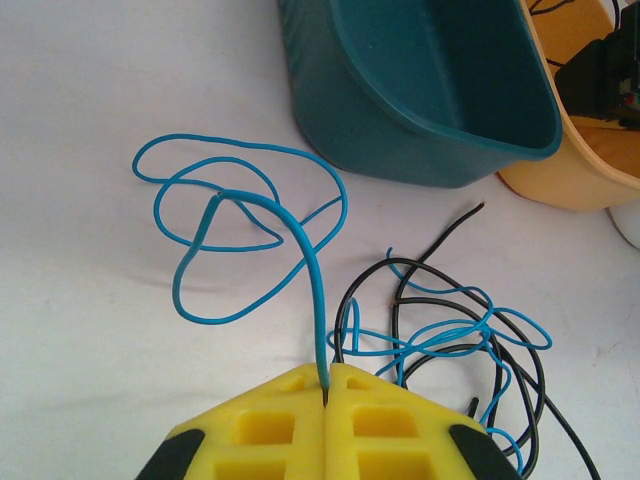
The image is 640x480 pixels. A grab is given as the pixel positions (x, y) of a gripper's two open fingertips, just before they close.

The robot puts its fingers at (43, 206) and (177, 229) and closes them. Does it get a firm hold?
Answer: No

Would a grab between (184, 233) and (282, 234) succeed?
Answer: Yes

